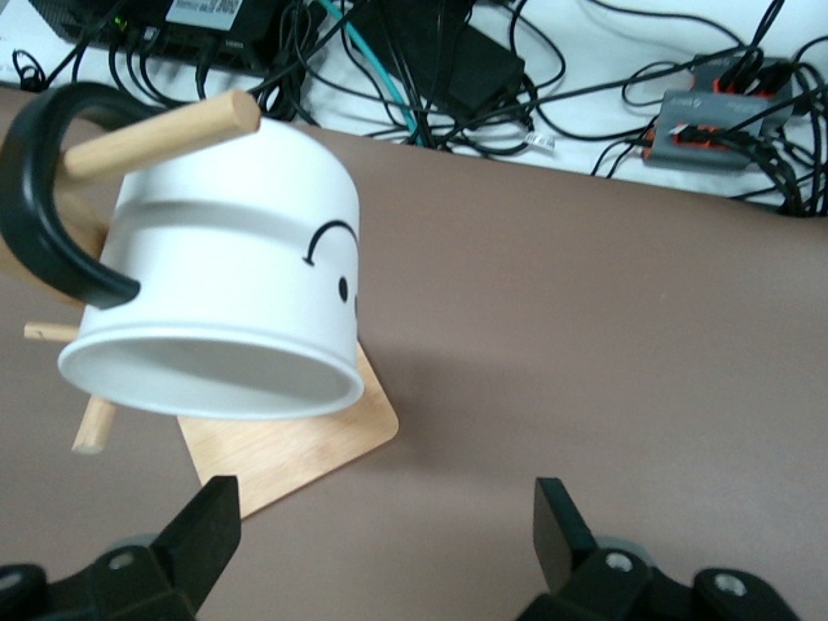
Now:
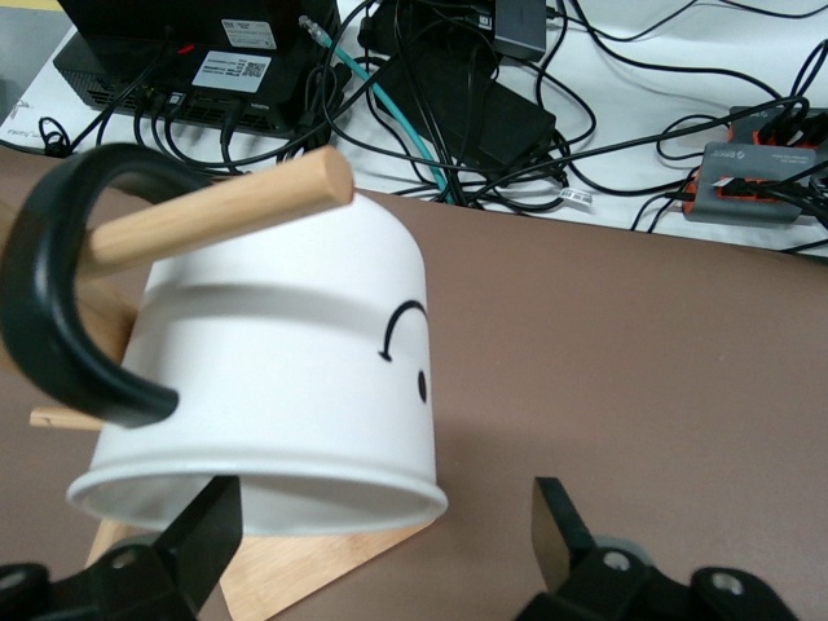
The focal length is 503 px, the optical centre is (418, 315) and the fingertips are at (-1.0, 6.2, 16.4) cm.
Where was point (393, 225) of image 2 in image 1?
[322, 155]
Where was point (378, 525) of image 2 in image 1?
[315, 410]
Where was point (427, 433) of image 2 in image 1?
[347, 326]
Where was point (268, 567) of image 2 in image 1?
[246, 472]
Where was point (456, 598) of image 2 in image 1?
[414, 509]
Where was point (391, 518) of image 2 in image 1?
[324, 402]
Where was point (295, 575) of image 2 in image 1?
[270, 479]
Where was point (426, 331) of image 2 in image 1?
[353, 248]
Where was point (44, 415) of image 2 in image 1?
[37, 329]
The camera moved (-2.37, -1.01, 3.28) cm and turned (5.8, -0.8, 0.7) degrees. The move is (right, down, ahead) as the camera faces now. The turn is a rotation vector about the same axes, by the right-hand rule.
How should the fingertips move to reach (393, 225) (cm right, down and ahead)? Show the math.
Same point in image 1: (322, 155)
Lens distortion: small
Corrected for the turn = (322, 155) rotated by (-5.8, 0.8, -0.7) degrees = (330, 211)
Shift in x = 330 − 393 = -63 px
Pixels from centre = 330 − 418 = -88 px
Depth = (focal length × move right − pixels from centre × move ahead) ÷ shift = (503 × (-2.37) − (-88) × 3.28) ÷ (-63) = (-1192.11 − (-288.64)) ÷ (-63) = -903.47 ÷ (-63) = 14.3 cm
Right of the camera = (x − centre x) × depth ÷ focal length = (393 − 418) × 14.3 ÷ 503 = -0.7 cm
Down from the camera = (y − centre y) × depth ÷ focal length = (225 − 315) × 14.3 ÷ 503 = -2.6 cm
Offset = (right, down, depth) − fingertips = (-0.7, -2.6, 14.3) − (-1.0, 6.2, 16.4) = (0.3, -8.8, -2.1) cm
If I closed now, would that point be between the fingertips? no
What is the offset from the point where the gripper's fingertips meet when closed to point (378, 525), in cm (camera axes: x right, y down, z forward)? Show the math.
Same point in image 1: (315, 410)
Lens distortion: small
Corrected for the turn = (315, 410) rotated by (-5.8, 0.8, -0.7) degrees = (321, 465)
Shift in y = 465 − 525 = -60 px
Pixels from centre = 465 − 315 = 150 px
Depth = (focal length × move down − pixels from centre × move ahead) ÷ shift = (503 × (-1.01) − 150 × 3.28) ÷ (-60) = (-508.03 − 492) ÷ (-60) = -1000.03 ÷ (-60) = 16.7 cm
Right of the camera = (x − centre x) × depth ÷ focal length = (378 − 418) × 16.7 ÷ 503 = -1.3 cm
Down from the camera = (y − centre y) × depth ÷ focal length = (525 − 315) × 16.7 ÷ 503 = 7.0 cm
Offset = (right, down, depth) − fingertips = (-1.3, 7.0, 16.7) − (-1.0, 6.2, 16.4) = (-0.3, 0.8, 0.3) cm
If I closed now, would that point be between the fingertips? yes
